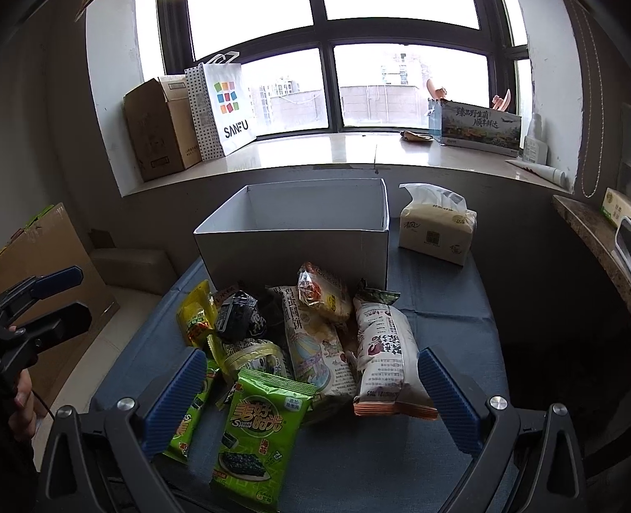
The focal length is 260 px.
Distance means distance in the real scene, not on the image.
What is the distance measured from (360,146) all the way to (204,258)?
1.794 feet

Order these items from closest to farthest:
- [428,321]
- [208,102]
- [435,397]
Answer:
[435,397] → [428,321] → [208,102]

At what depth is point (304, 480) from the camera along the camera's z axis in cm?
17.7

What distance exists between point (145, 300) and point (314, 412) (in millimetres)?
910

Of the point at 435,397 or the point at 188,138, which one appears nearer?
the point at 435,397

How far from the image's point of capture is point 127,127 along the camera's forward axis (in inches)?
28.18

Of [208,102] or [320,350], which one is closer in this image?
[320,350]

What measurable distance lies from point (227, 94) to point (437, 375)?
1.121 metres

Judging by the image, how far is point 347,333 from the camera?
0.953ft

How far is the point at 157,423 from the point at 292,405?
0.546 feet

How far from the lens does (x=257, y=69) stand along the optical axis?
922 mm

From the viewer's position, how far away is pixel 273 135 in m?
1.078

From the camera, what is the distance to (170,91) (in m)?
0.662

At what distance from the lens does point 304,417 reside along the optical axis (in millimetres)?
196

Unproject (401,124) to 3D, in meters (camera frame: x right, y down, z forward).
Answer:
(0.370, -0.572, 0.947)

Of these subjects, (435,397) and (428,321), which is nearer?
(435,397)

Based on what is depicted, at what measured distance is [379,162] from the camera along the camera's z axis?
20.87 inches

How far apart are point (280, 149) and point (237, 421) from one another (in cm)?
78.2

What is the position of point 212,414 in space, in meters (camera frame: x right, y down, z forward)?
(-0.122, 0.184, 0.242)

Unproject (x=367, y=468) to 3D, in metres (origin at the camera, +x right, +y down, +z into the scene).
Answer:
(0.053, 0.204, 0.180)

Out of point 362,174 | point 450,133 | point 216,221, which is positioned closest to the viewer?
point 216,221

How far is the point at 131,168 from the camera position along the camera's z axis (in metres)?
0.789

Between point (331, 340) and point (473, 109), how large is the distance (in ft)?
2.685
